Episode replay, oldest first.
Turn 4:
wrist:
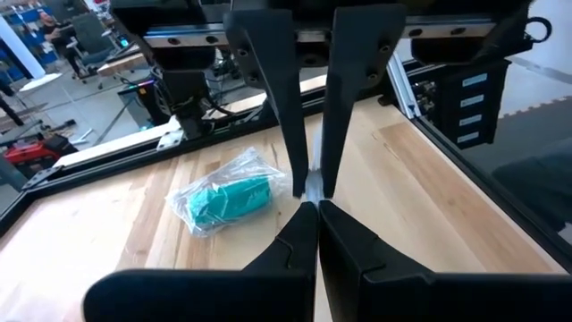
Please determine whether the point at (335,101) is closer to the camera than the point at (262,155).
yep
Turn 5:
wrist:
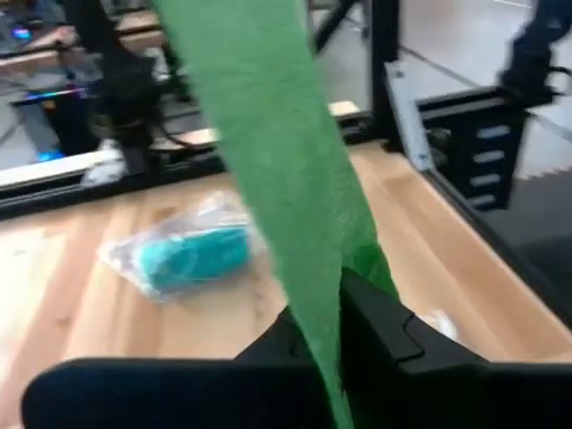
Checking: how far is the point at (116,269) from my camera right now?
Looks like 16.8 in.
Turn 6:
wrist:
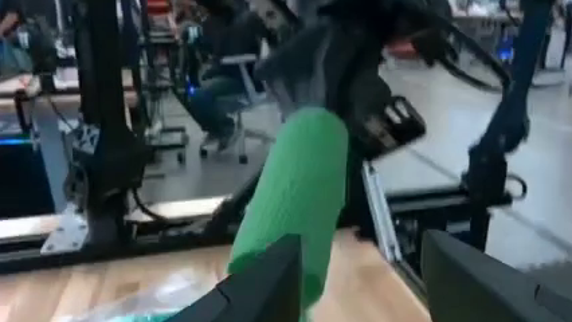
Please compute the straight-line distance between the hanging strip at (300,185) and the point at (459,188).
It's about 25.7 in.
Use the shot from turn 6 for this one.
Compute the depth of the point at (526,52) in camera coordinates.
I'd estimate 25.5 in.
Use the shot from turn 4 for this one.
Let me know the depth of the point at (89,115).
Roughly 142.0 in.
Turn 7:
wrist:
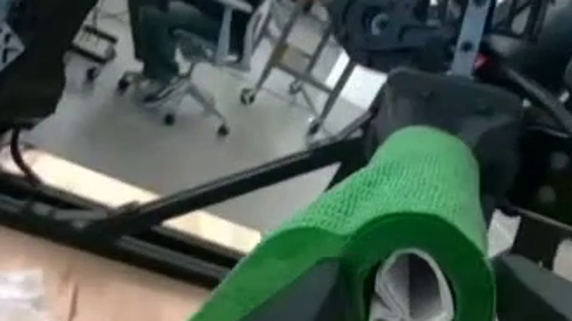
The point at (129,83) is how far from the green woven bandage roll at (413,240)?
My estimate is 131.7 in.
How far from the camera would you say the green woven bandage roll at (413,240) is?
Around 4.1 in.
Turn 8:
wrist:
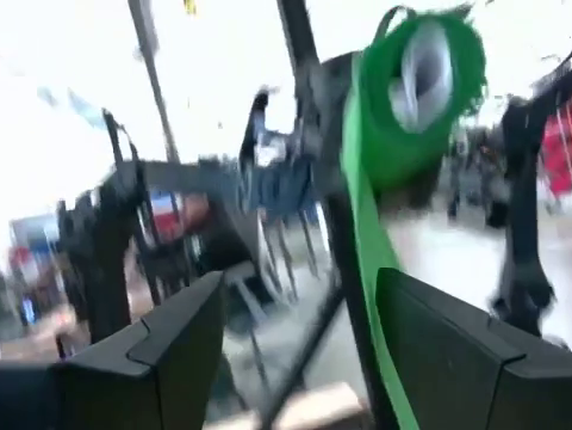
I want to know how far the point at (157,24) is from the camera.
Roughly 115.7 in.
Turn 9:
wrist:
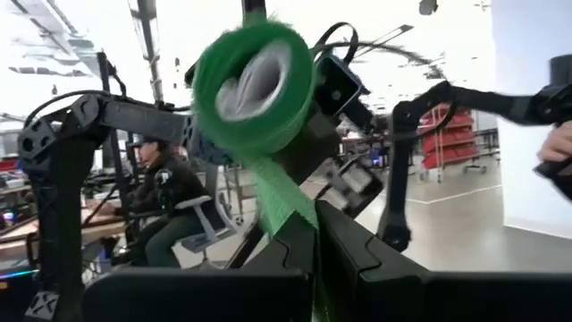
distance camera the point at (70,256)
Looks like 16.2 in.
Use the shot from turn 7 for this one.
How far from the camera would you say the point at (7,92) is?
About 21.0 in.
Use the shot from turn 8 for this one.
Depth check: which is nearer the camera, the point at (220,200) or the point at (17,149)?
Going with the point at (220,200).
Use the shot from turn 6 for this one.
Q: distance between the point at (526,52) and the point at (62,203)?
roughly 80.9 in
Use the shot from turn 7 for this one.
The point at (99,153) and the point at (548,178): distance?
~97.7 in
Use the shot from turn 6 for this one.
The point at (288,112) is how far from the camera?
Maybe 10.1 in.
